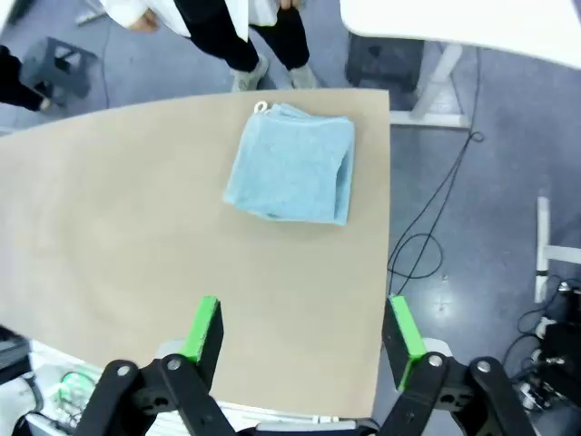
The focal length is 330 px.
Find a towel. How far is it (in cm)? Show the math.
Position in the image: (293, 163)
Edge pixels: (238, 153), (350, 178)
Apparent size = √((350 - 238)² + (178 - 153)²) = 115 px
Physical size ≈ 18.9 cm
Distance = focal length · physical size / apparent size = 330 · 18.9 / 115 = 54.2 cm
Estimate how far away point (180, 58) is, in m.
1.582
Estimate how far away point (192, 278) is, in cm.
59.2
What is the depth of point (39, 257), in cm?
67.1
